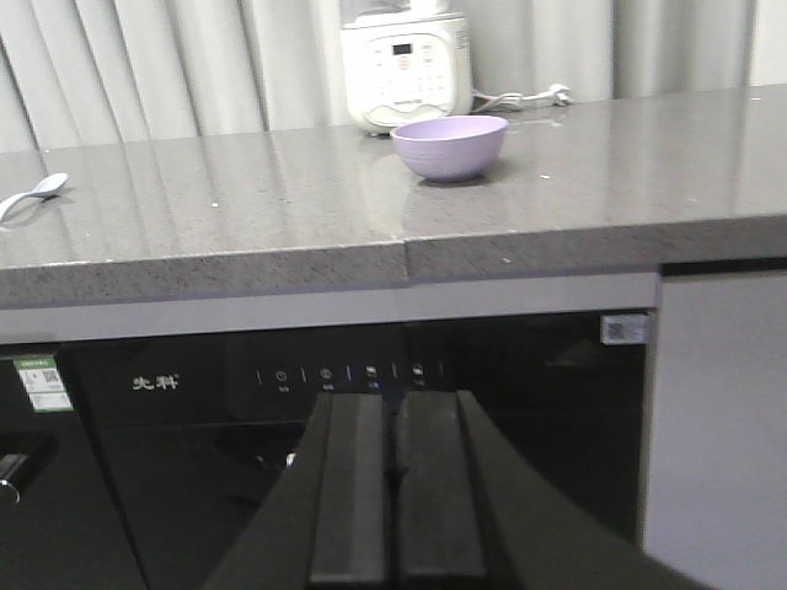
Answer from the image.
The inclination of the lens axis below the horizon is 26 deg.
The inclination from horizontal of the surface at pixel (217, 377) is 89 deg.
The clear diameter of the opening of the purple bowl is 0.123 m.
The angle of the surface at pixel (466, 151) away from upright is 17 deg.
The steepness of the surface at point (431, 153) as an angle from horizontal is 72 deg.
